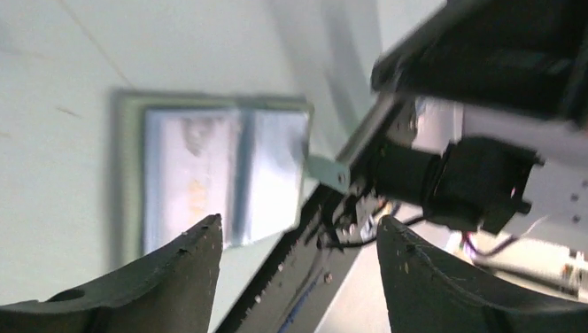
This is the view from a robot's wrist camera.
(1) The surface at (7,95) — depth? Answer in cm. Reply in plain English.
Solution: The estimated depth of the surface at (7,95) from the camera is 15.0 centimetres.
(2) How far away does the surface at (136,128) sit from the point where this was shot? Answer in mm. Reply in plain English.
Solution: From the viewpoint of this photo, the surface at (136,128) is 195 millimetres away.
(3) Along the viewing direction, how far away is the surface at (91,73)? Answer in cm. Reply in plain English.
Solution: The camera sees the surface at (91,73) at a depth of 17.3 centimetres.
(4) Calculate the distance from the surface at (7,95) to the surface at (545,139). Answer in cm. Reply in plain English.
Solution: The straight-line distance between the surface at (7,95) and the surface at (545,139) is 66.6 centimetres.
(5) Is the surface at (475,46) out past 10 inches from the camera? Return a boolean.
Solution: false
